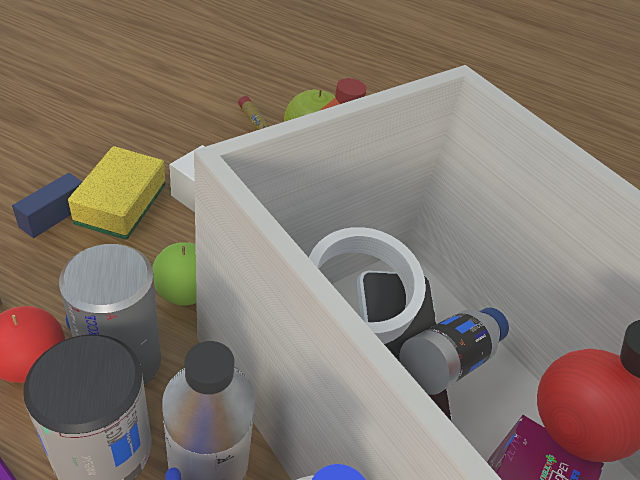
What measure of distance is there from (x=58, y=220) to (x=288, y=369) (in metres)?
0.352

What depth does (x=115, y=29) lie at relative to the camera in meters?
0.910

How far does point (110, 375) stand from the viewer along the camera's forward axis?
412mm

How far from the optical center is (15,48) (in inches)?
33.22

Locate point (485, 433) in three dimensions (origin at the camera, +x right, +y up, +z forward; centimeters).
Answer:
(14.4, -16.8, 53.9)

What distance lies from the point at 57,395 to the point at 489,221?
0.379 m

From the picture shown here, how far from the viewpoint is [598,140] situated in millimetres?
881

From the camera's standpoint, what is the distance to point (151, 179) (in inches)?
25.76

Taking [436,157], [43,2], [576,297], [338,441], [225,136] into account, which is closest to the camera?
[338,441]

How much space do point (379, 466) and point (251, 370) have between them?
153mm

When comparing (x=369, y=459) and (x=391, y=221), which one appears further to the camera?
(x=391, y=221)

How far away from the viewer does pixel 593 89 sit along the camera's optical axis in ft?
3.207

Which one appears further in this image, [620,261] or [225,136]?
[225,136]

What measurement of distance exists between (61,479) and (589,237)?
0.435 metres

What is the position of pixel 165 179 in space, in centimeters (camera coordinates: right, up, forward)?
(-17.6, 6.9, 70.7)

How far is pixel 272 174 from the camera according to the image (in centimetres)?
45.6

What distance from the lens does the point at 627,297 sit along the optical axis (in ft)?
1.548
